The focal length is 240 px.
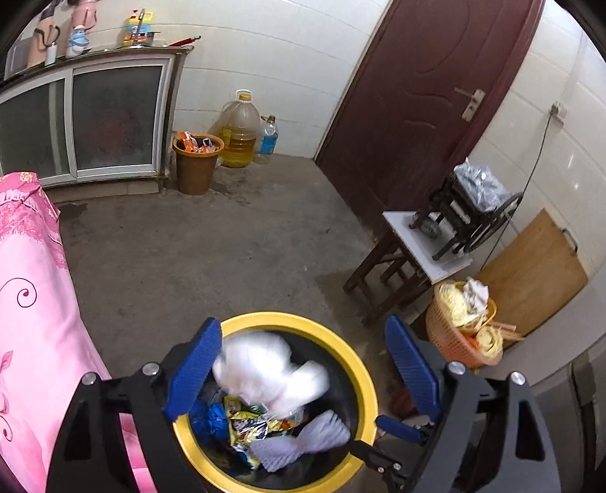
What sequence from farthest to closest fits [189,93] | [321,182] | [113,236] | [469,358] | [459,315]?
[321,182]
[189,93]
[113,236]
[459,315]
[469,358]

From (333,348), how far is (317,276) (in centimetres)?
75.9

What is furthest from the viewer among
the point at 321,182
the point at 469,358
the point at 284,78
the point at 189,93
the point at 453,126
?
the point at 321,182

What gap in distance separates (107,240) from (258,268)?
2.309 feet

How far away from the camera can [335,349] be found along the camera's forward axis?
33.1 cm

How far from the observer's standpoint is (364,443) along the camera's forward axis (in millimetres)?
155

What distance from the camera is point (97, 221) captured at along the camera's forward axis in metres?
0.820

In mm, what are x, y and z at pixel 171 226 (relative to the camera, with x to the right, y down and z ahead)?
(-596, -93, 975)

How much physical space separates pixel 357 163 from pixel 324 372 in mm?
1454

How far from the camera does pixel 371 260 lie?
938mm

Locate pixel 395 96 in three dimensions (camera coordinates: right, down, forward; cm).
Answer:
(55.3, -90.8, 117.2)

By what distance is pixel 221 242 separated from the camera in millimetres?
1026

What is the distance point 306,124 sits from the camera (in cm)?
170.1

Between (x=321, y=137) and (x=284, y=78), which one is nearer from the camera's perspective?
(x=284, y=78)

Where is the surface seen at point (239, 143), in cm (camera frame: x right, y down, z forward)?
(-39.9, -65.2, 138.7)

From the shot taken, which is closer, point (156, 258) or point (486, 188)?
point (486, 188)

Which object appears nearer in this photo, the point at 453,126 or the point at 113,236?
the point at 113,236

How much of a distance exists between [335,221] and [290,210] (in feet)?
0.942

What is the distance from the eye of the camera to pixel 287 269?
105.7cm

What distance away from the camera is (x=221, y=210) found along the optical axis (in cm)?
117.1

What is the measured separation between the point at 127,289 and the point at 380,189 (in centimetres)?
139.7

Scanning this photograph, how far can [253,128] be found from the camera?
1370 millimetres

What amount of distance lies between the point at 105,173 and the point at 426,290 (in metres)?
1.630
